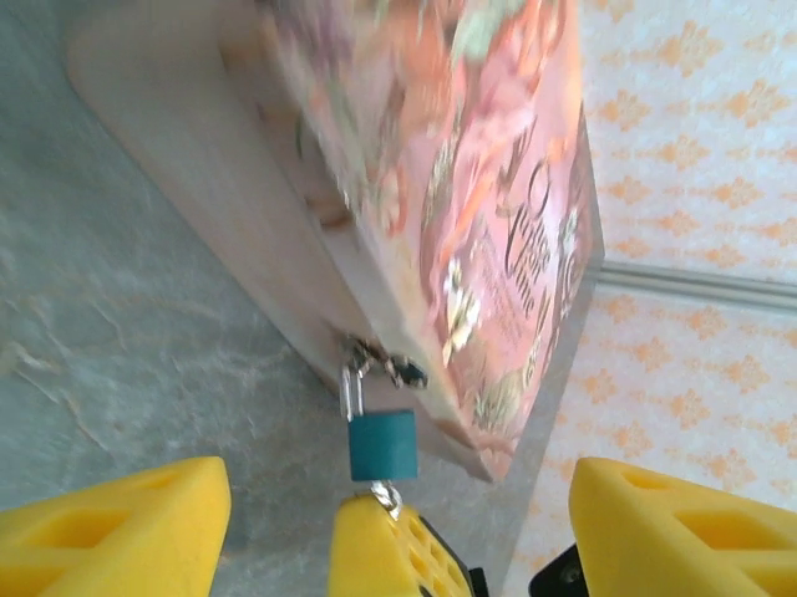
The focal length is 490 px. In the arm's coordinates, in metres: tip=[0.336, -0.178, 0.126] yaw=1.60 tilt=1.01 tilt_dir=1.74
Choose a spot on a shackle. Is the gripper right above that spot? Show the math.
Shackle: pixel (351, 392)
Going straight down, the gripper lands at: (91, 350)
Gap right in the image: about 0.063 m
Gap up in the image: about -0.030 m
Image right, in the arm's axes = (cos(yaw), sin(yaw)) = (cos(1.60), sin(1.60)) = (-0.029, 1.000)
Image up, in the arm's axes = (-sin(yaw), cos(yaw)) = (-1.000, -0.029)
Move = gap right * image right + gap up * image up = 0.063 * (-0.029, 1.000) + (-0.030) * (-1.000, -0.029) = (0.028, 0.064) m
New position = tip + move = (0.336, -0.178) + (0.028, 0.064) = (0.364, -0.114) m
Distance to move = sqrt(0.028^2 + 0.064^2) = 0.070 m
Lined up (within 0.02 m)? 0.070 >= 0.02, so no
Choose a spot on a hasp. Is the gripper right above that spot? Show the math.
Hasp: pixel (387, 363)
Going straight down, the gripper lands at: (91, 350)
Gap right in the image: about 0.066 m
Gap up in the image: about -0.015 m
Image right, in the arm's axes = (cos(yaw), sin(yaw)) = (cos(1.60), sin(1.60)) = (-0.029, 1.000)
Image up, in the arm's axes = (-sin(yaw), cos(yaw)) = (-1.000, -0.029)
Move = gap right * image right + gap up * image up = 0.066 * (-0.029, 1.000) + (-0.015) * (-1.000, -0.029) = (0.013, 0.066) m
New position = tip + move = (0.336, -0.178) + (0.013, 0.066) = (0.349, -0.112) m
Distance to move = sqrt(0.013^2 + 0.066^2) = 0.067 m
Lined up (within 0.02 m)? 0.067 >= 0.02, so no
